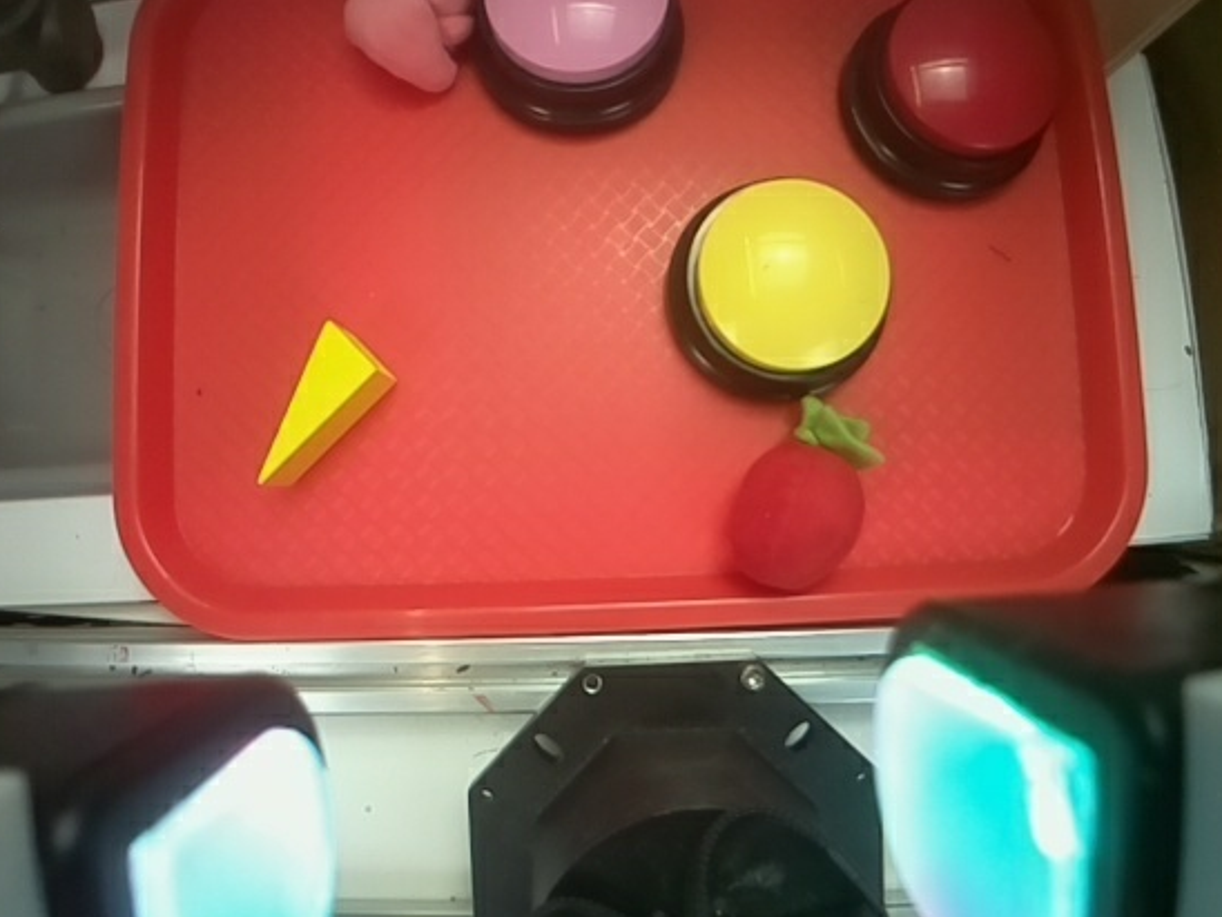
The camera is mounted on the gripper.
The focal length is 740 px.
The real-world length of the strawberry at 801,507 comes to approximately 6.7 cm.
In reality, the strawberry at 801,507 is 4.4 cm wide.
